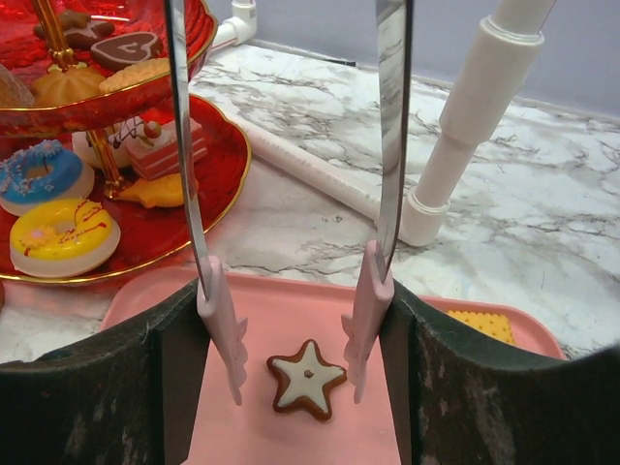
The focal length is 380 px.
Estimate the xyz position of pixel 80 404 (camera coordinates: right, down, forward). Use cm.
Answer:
(-3.5, 2.5, 5.6)

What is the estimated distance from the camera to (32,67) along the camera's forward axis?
0.252 metres

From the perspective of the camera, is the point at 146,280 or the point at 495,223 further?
the point at 495,223

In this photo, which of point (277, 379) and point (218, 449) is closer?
point (218, 449)

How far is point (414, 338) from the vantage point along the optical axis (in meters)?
0.093

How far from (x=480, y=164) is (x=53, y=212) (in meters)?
0.395

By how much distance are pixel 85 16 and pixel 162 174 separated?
0.127m

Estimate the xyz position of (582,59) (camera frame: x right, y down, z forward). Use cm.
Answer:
(33.7, -22.0, 46.8)

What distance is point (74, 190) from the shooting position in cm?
30.2

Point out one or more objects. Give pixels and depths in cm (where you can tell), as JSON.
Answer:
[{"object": "star cookie", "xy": [306, 378], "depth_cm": 23.5}, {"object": "square cracker", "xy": [481, 325]}, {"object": "white post", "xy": [465, 126], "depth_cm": 22.5}]

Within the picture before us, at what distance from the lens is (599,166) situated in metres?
0.420

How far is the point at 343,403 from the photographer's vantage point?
0.763 feet

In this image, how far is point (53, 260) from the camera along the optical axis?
24.6 cm

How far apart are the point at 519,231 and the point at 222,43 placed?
0.435 meters

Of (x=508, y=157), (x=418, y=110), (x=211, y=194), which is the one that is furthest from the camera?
(x=418, y=110)

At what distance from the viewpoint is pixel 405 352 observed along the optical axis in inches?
3.72

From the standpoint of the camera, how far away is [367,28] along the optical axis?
20.18 inches

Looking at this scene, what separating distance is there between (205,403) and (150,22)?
0.919 feet
